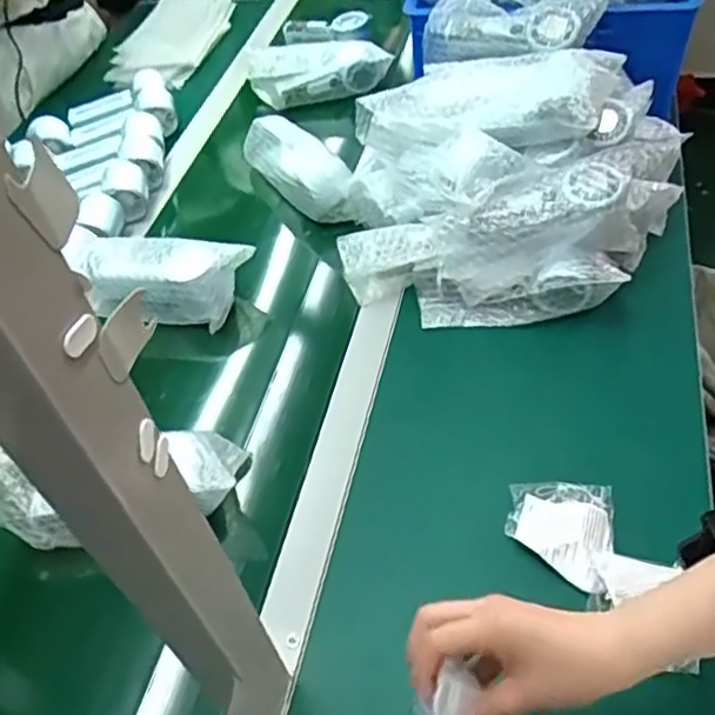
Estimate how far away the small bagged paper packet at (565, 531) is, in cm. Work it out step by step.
Edge pixels: (584, 483), (585, 593)
Actual size ≈ 8.9 cm
Apparent size = √((585 - 584)² + (593 - 483)²) = 110 px
Focal length ≈ 720 px
Distance from the camera = focal length · actual size / apparent size = 720 · 8.9 / 110 = 58.3 cm
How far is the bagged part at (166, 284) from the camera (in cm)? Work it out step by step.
Edge pixels: (68, 240), (248, 260)
Actual size ≈ 20.1 cm
Apparent size = √((248 - 68)² + (260 - 240)²) = 181 px
Distance from the camera = focal length · actual size / apparent size = 720 · 20.1 / 181 = 80.0 cm
